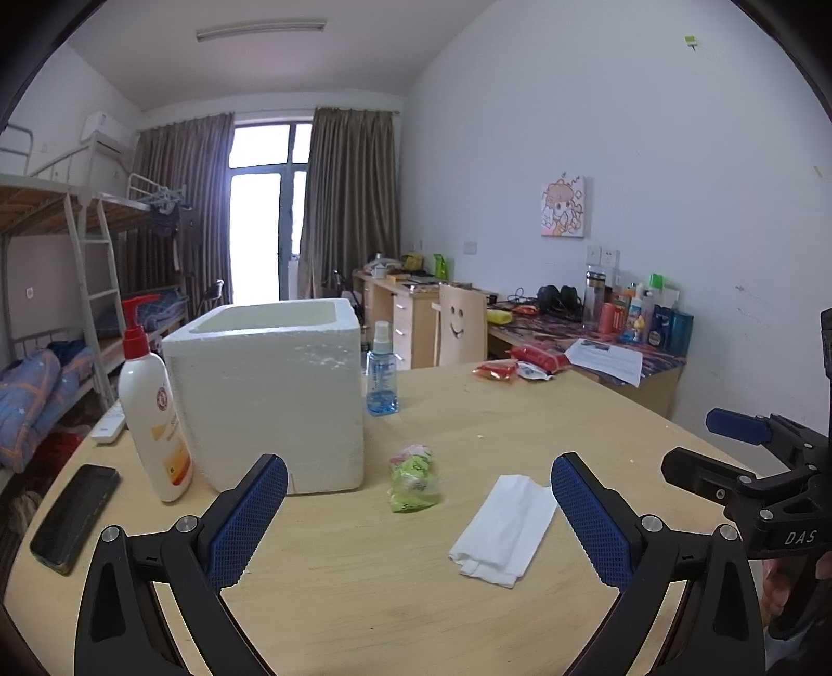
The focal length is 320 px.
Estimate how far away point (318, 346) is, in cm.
23.7
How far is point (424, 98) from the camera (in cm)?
249.7
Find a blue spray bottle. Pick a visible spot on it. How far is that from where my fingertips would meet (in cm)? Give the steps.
Where the fingertips would meet: at (418, 445), depth ≈ 13.1 cm
Blue spray bottle: at (381, 375), depth ≈ 43.0 cm
Ahead = object depth - fingertip depth = 43.0 - 13.1 = 29.9 cm
Right of the fingertips ≈ -5.0 cm
Down from the fingertips ≈ -1.7 cm
Straight-line distance = √(ahead² + right² + down²) = √(29.9² + (-5.0)² + (-1.7)²) = 30.4 cm
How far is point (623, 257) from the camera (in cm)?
104.5
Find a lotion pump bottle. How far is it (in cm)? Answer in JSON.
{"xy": [151, 411], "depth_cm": 20.9}
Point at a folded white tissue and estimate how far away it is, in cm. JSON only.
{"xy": [505, 525], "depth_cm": 23.8}
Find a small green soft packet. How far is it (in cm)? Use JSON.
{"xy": [414, 479], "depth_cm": 26.8}
